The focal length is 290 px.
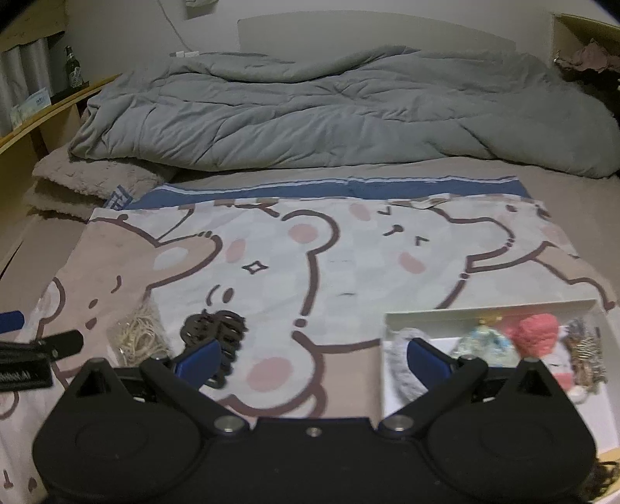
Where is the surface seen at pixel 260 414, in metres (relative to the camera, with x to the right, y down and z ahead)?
(-0.056, 0.143, 0.255)

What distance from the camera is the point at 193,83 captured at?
664mm

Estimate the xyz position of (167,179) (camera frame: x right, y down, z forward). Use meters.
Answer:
(-0.393, -0.236, 0.658)

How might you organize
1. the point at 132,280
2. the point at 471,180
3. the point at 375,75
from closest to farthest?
the point at 132,280, the point at 471,180, the point at 375,75

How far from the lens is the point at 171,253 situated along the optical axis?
0.435 meters

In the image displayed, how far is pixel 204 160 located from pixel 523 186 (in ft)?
2.476

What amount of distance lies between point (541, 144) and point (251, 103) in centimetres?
82.4

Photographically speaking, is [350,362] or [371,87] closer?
[350,362]

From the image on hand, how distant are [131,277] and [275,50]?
0.972 meters

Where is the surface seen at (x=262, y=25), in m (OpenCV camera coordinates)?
(-0.208, -0.922, 0.783)

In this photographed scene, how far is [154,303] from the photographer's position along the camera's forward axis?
36.7 centimetres

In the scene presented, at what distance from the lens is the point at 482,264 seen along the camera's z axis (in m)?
0.374

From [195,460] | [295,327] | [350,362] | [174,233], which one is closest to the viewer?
[195,460]

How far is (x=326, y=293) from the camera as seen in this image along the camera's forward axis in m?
0.362

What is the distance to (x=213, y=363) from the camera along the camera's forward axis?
11.7 cm

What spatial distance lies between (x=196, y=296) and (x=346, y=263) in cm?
21.3

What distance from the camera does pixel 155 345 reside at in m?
0.290

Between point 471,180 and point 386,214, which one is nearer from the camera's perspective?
point 386,214

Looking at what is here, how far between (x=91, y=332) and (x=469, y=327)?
514 mm

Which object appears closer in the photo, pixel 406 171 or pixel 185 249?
pixel 185 249

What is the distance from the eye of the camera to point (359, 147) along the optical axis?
62.1cm

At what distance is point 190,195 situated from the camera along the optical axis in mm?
537

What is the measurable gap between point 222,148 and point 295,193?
0.787 ft
